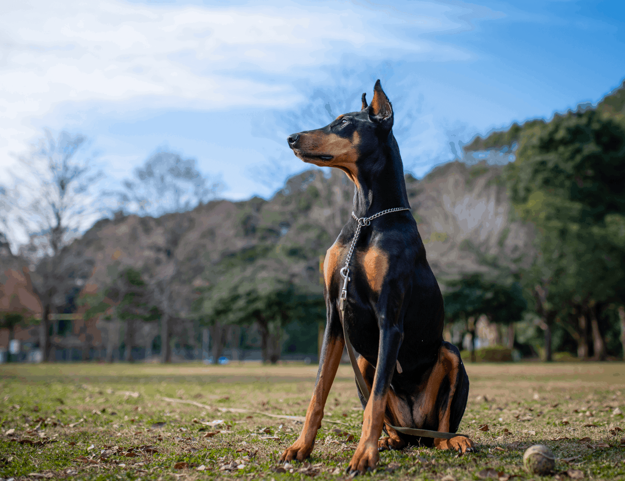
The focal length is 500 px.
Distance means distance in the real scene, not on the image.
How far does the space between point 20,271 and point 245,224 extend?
13.9 m

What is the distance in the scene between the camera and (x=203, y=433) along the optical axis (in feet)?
15.0

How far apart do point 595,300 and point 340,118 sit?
108ft

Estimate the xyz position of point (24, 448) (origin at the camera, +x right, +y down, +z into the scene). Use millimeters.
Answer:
(-2220, 1603, 3820)

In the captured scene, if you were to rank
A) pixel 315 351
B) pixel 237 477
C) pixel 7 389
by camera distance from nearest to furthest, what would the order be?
1. pixel 237 477
2. pixel 7 389
3. pixel 315 351

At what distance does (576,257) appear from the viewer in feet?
95.7

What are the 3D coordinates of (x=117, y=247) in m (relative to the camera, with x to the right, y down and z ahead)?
(-13.12, 0.46, 33.44)

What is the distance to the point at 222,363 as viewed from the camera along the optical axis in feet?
125

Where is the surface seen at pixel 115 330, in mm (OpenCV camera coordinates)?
(-17361, 7964, 43656)

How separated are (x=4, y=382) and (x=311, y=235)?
53.6 ft

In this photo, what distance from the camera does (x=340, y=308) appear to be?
10.3 feet

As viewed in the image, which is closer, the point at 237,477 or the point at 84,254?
the point at 237,477

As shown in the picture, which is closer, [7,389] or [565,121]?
[7,389]

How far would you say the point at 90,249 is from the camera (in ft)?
106

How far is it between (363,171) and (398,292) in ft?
2.84

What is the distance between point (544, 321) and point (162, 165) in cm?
2687

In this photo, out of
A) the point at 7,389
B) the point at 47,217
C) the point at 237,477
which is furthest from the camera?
the point at 47,217

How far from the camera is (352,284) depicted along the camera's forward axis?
3096mm

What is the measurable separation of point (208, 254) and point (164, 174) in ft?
18.7

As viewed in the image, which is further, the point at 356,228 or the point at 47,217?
the point at 47,217

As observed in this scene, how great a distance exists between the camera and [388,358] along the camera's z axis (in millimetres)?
2883

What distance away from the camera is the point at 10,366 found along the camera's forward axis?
934 inches

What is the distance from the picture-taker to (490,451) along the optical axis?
3320 mm
